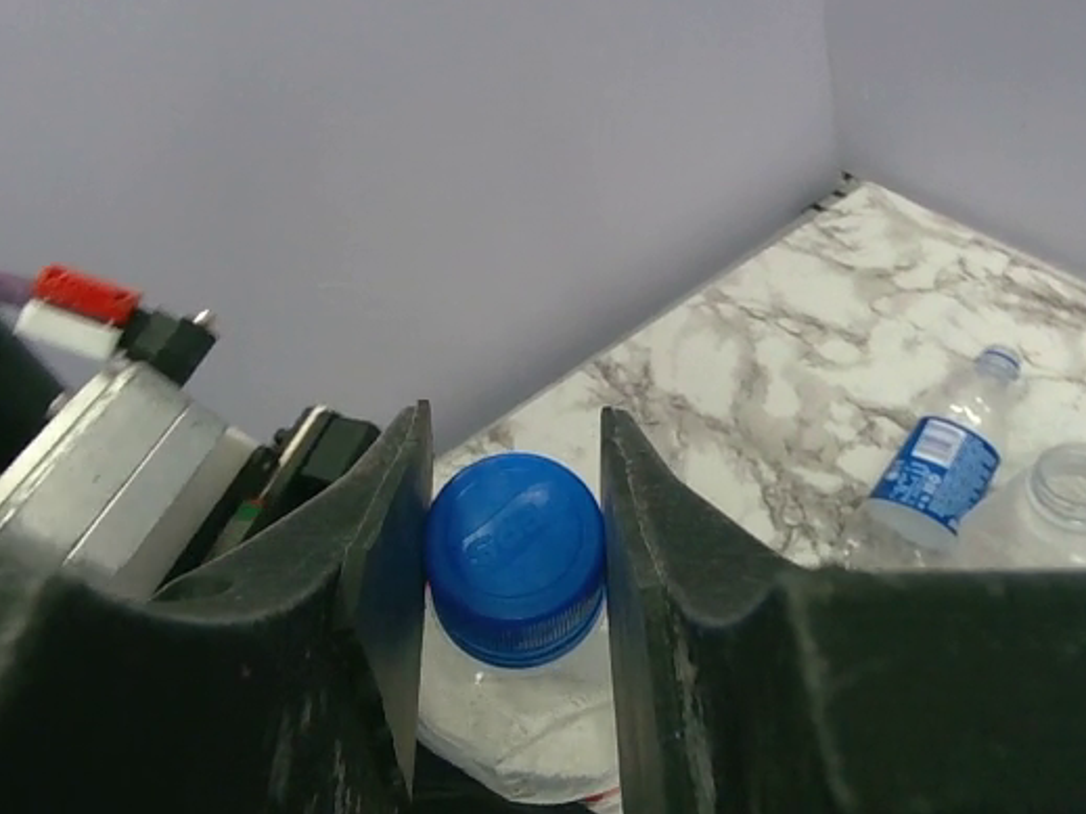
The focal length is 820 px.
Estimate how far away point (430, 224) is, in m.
0.697
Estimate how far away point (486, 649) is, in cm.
12.3
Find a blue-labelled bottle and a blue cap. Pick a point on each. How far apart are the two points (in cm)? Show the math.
Blue-labelled bottle: at (940, 473), depth ≈ 56.4 cm
Blue cap: at (513, 524), depth ≈ 12.6 cm
Gap across the image ≈ 28.1 cm
Depth gap = 56.4 - 12.6 = 43.8 cm
Total distance = sqrt(gap across the image^2 + depth gap^2) = sqrt(28.1^2 + 43.8^2) = 52.0 cm
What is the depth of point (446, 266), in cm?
72.6
